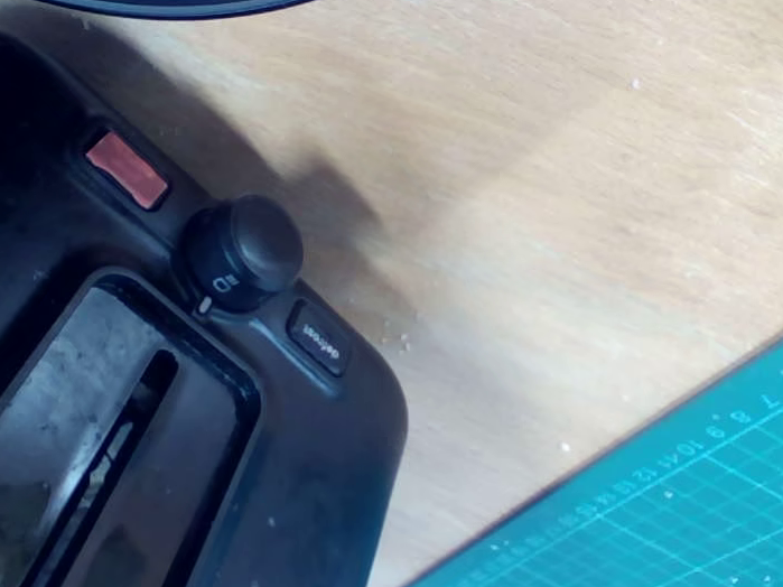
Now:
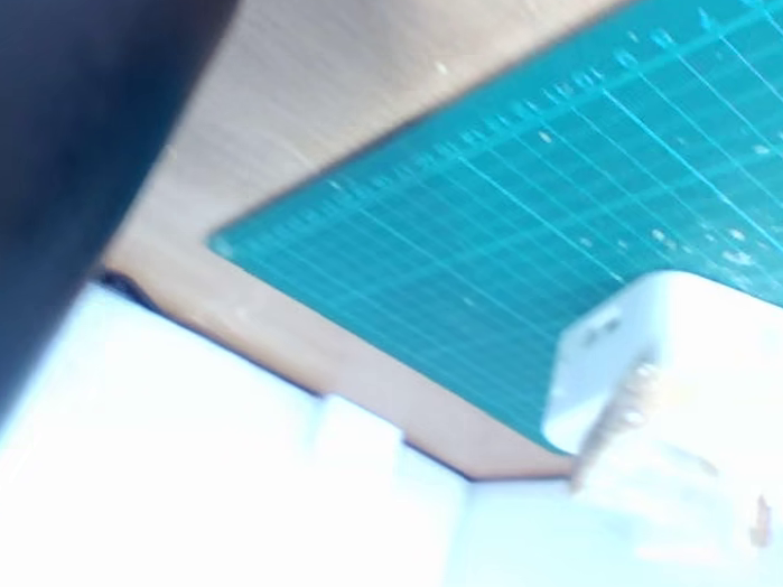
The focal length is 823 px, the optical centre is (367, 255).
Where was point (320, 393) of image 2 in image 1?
out of view
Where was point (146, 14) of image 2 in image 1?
[347, 464]
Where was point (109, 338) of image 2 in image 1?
out of view
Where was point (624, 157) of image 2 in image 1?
[742, 504]
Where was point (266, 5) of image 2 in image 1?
[420, 416]
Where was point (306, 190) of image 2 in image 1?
[469, 553]
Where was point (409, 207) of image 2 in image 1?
[563, 561]
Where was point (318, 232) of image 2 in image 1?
out of view
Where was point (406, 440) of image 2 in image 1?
out of view
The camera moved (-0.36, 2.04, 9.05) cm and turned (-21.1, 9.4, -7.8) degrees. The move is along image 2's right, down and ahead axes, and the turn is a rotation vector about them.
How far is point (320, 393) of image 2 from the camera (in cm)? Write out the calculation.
In image 1: out of view, so can't triangulate
Depth by eye ≈ 62.0 cm
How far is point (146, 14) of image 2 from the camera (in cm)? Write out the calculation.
In image 1: (347, 464)
Lens distortion: small
Corrected for the turn = (347, 464) rotated by (21.1, -9.4, 7.8) degrees = (204, 143)
Shift in y = 143 − 14 = 129 px
Pixels from centre = 143 − 255 = -112 px
Depth = (focal length × move down − pixels from centre × move ahead) ÷ shift = (823 × 2.04 − (-112) × 9.05) ÷ 129 = (1678.92 − (-1013.6)) ÷ 129 = 2692.52 ÷ 129 = 20.9 cm
